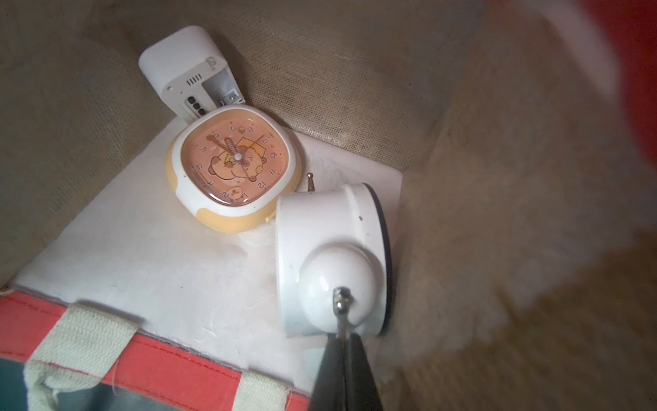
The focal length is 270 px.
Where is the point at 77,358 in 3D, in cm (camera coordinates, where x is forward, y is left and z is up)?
(18.0, 16.9, -9.6)

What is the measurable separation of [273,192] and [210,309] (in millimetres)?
96

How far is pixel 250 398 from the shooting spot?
0.636 ft

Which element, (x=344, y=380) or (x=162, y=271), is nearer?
(x=344, y=380)

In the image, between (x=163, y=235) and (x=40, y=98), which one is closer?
(x=40, y=98)

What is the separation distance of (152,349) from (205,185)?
11.7cm

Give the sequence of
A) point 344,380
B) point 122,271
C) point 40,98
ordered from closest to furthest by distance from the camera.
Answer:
point 344,380
point 40,98
point 122,271

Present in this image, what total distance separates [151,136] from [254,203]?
11.7cm

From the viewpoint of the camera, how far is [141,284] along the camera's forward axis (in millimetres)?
199

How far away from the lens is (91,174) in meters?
0.20

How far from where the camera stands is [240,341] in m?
0.20

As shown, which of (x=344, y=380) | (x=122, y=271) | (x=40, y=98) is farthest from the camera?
(x=122, y=271)

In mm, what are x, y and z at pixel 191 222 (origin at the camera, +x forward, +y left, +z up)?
(221, 112, -13)

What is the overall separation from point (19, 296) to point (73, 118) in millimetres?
118

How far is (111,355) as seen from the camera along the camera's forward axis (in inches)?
7.27

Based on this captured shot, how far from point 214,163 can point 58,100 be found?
3.72 inches

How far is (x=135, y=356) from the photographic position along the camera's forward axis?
19.0 cm

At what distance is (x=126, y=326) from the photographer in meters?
0.19

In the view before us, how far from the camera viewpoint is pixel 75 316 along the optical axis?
182 mm

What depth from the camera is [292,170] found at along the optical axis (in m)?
0.23

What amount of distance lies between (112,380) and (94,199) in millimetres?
126

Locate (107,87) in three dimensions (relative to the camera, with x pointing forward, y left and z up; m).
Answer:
(0.197, 0.159, 0.079)

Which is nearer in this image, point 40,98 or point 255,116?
point 40,98
